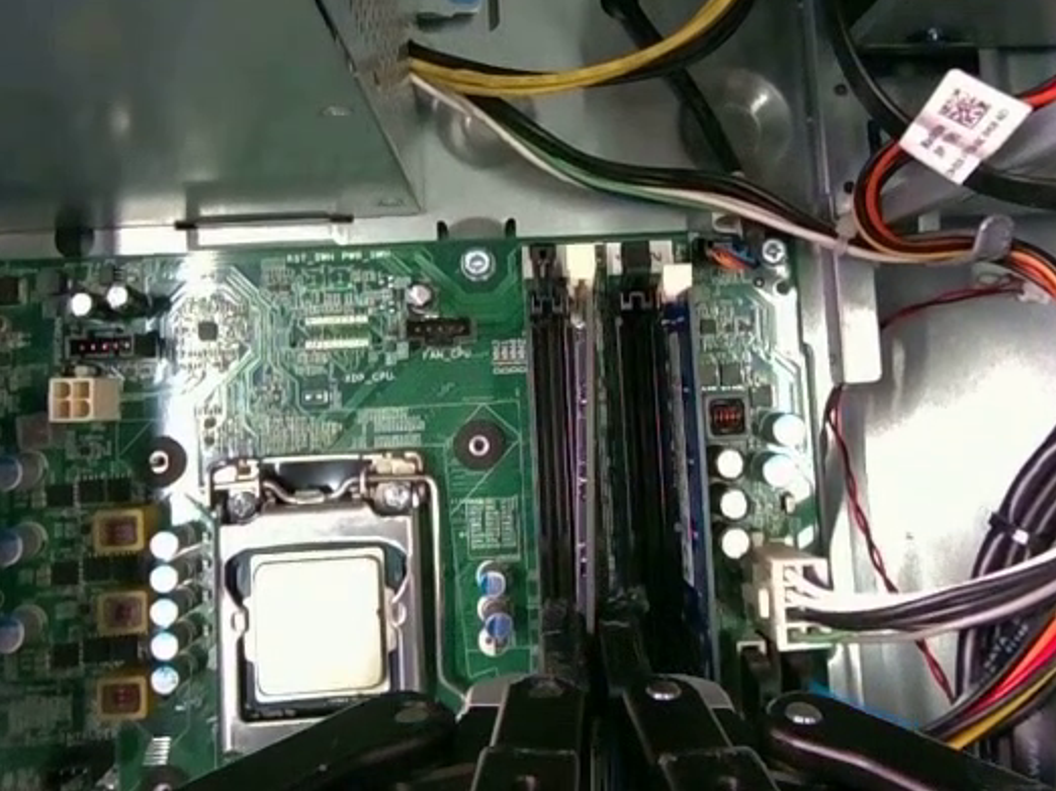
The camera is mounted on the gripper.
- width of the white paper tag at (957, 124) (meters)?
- 0.013 m
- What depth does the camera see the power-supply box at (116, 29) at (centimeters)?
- 9.7 cm
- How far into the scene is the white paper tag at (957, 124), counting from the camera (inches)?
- 5.0 in
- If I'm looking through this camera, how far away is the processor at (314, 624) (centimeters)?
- 18.1 cm
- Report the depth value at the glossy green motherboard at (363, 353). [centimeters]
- 19.3 cm
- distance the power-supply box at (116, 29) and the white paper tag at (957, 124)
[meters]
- 0.123 m
